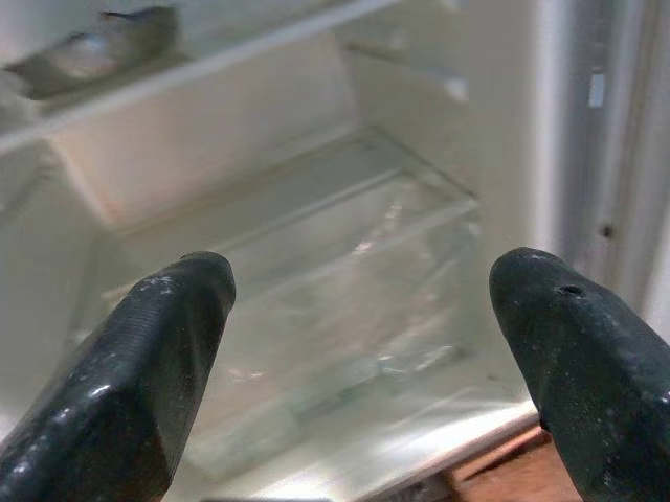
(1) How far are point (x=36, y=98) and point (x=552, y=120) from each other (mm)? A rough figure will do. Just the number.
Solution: 340
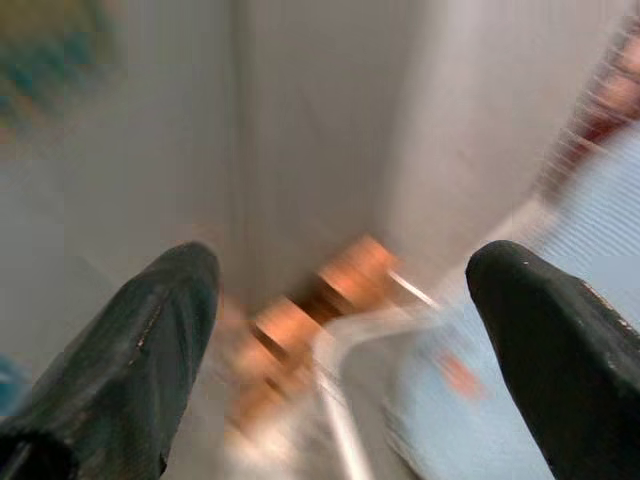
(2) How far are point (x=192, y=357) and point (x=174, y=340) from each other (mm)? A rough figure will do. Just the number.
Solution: 12
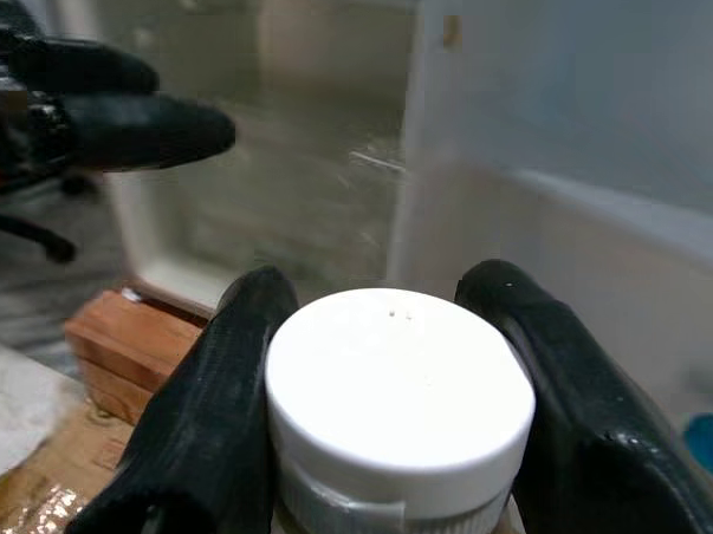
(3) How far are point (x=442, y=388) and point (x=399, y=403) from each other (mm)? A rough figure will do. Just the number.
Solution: 7
